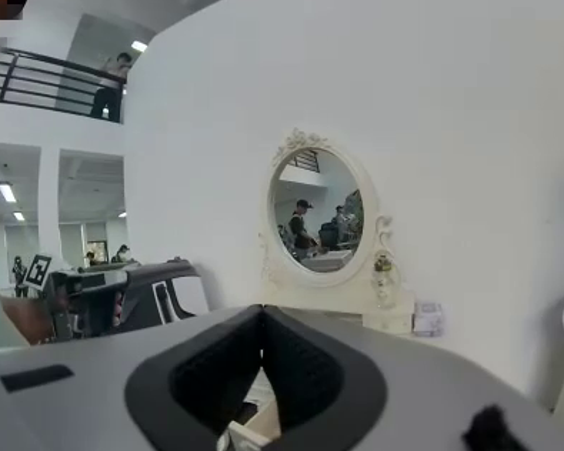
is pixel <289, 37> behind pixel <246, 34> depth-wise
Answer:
No.
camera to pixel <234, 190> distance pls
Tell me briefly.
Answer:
120.3 centimetres from the camera.
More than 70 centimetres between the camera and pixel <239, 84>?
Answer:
Yes.
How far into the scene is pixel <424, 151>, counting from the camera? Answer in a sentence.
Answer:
It's 71.1 centimetres away.
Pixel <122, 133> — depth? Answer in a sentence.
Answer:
I'd say 220.2 centimetres.
